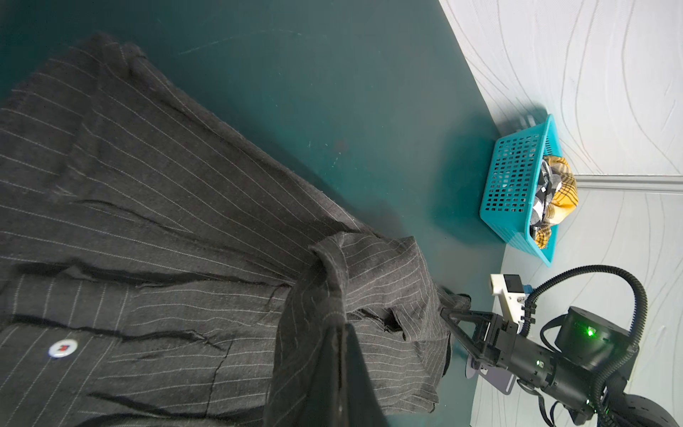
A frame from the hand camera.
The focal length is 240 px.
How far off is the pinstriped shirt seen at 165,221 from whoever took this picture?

174 millimetres

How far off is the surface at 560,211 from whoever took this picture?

614 millimetres

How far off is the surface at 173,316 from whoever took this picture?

183 millimetres

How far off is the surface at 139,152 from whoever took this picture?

161 millimetres

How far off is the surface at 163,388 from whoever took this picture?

184 millimetres

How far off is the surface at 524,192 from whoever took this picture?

490 millimetres

